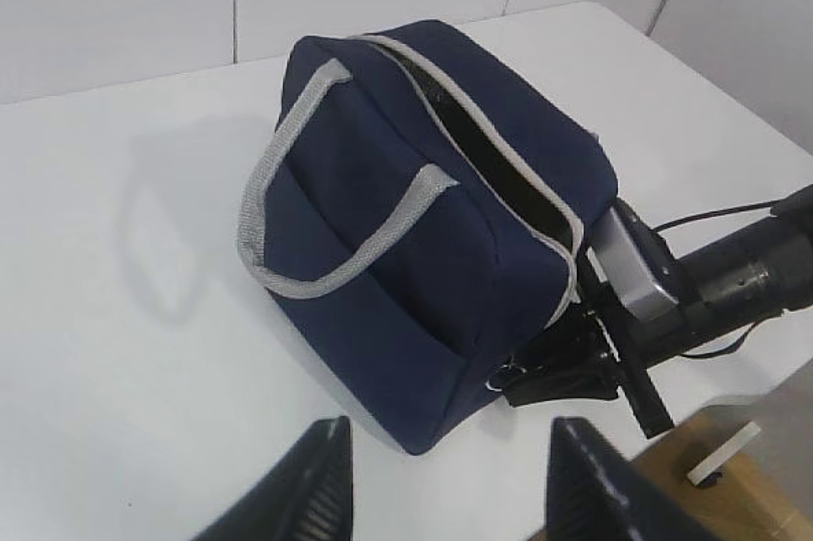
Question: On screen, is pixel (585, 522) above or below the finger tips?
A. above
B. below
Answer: B

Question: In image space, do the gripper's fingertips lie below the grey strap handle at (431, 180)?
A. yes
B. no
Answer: A

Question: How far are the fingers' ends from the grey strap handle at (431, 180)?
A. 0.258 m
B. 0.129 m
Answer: A

